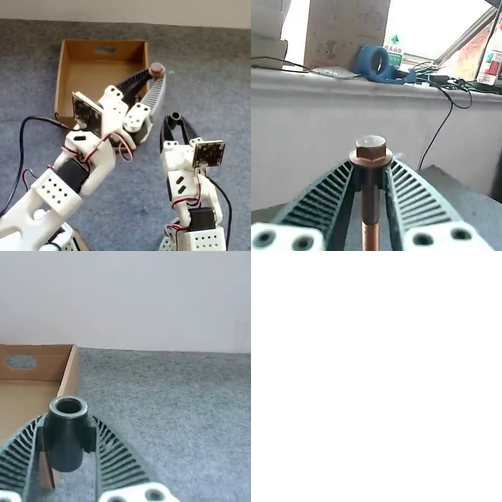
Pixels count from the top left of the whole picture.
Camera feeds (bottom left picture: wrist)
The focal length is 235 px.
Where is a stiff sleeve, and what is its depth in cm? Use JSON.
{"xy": [66, 448], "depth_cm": 11.5}
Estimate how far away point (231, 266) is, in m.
0.356
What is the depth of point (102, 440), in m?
0.105
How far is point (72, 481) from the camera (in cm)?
24.0
